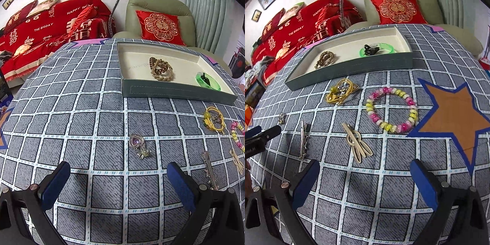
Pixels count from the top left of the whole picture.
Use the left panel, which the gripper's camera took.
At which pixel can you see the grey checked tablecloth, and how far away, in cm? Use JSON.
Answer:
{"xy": [79, 116], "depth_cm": 15.8}

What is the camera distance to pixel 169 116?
16.2 cm

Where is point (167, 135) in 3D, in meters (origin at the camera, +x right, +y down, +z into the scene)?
(0.059, 0.017, 0.144)

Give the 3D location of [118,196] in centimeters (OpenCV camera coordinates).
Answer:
(-0.4, 7.6, 10.2)

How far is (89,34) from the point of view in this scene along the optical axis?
0.642 m

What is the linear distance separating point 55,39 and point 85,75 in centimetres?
103.6

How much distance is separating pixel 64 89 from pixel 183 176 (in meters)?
0.227

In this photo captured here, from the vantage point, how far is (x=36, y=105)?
17.3 centimetres

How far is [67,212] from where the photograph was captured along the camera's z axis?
0.086 m

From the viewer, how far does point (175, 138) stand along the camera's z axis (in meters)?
0.142

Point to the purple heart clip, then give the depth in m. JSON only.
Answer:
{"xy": [138, 145], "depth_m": 0.133}

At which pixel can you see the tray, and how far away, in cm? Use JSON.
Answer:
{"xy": [177, 90], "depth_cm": 17.1}

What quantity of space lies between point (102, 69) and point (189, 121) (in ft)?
0.656

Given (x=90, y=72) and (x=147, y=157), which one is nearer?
(x=147, y=157)

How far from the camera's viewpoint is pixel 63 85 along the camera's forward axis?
20.3 cm

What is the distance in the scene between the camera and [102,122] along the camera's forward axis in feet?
0.508

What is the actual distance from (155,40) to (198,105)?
890 mm

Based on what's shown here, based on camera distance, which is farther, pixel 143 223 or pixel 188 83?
pixel 188 83

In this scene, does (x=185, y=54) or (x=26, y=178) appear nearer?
(x=26, y=178)

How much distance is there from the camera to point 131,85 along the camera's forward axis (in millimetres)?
163
